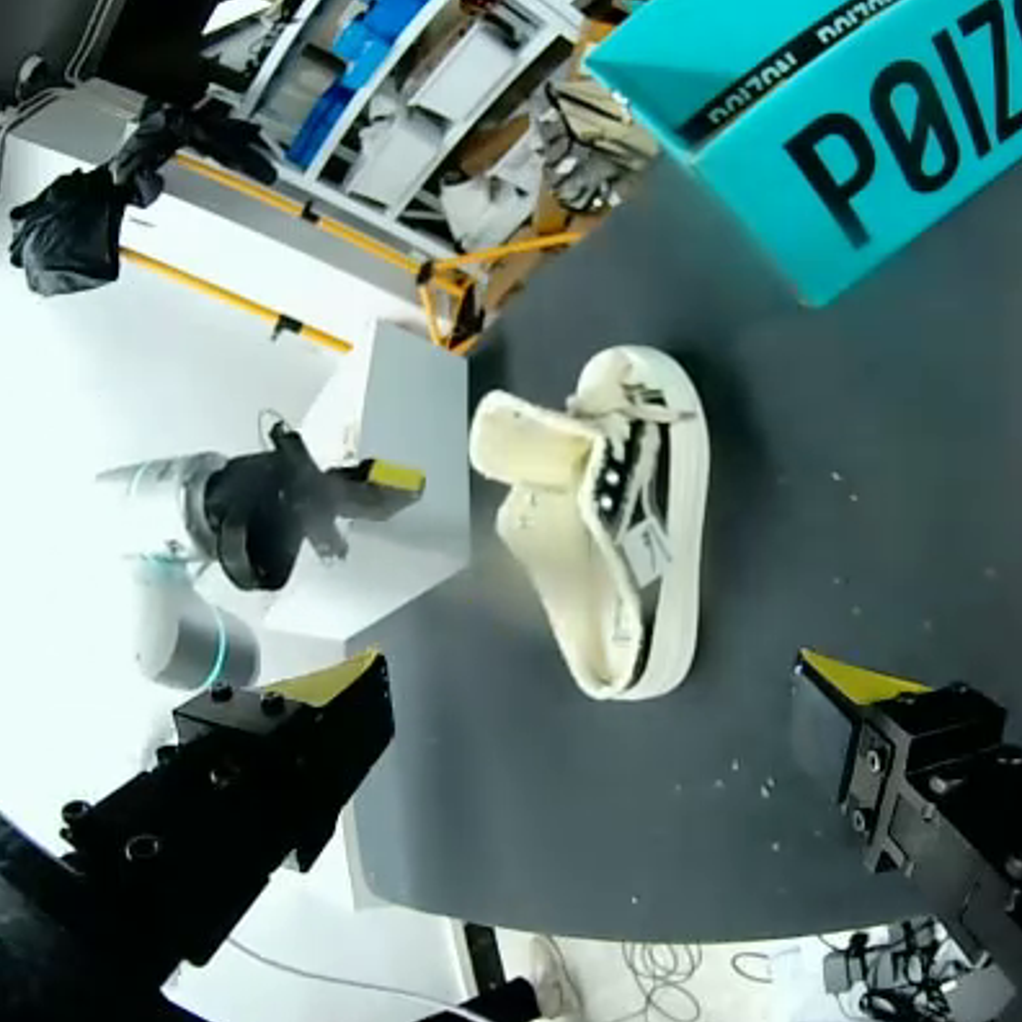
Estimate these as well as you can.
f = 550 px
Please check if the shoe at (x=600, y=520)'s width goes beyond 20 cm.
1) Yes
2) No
2) No
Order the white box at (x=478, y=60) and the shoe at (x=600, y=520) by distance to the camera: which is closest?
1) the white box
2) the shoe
2) the shoe
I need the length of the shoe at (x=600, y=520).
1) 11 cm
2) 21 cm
2) 21 cm
